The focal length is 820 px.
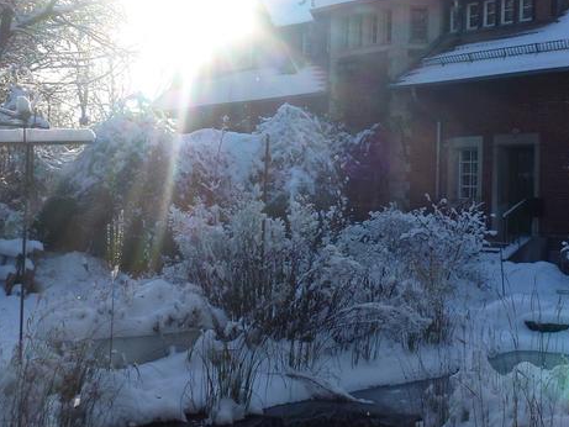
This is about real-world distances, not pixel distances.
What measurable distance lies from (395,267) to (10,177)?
7.12 metres

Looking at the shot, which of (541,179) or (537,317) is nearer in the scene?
(537,317)

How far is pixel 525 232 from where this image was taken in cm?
1634

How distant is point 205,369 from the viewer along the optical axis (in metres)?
6.38

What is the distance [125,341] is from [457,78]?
1108cm

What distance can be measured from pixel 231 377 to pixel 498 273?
7510 millimetres

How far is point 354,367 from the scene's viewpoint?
7364 mm

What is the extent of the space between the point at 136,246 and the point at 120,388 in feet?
19.2

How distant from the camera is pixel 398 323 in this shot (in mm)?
7828

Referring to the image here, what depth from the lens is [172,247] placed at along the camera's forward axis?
37.5 feet

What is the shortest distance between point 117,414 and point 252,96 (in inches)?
662

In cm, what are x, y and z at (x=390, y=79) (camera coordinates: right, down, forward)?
(238, -300, 1827)

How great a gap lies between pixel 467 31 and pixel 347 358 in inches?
476

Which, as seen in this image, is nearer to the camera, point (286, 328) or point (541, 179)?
point (286, 328)

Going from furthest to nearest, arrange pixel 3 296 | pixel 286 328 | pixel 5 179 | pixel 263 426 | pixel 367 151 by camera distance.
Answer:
1. pixel 367 151
2. pixel 5 179
3. pixel 3 296
4. pixel 286 328
5. pixel 263 426

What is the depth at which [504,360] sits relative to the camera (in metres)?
7.28

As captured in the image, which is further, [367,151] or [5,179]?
[367,151]

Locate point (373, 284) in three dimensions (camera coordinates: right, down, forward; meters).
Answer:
(0.92, 0.73, 8.49)

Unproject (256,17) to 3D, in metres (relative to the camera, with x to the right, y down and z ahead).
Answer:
(-0.78, -5.63, 23.95)

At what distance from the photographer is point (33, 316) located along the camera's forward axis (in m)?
7.60

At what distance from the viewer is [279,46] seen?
23.2 meters

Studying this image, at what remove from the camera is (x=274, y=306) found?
733 cm

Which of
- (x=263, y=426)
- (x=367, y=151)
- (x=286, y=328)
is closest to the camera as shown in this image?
(x=263, y=426)
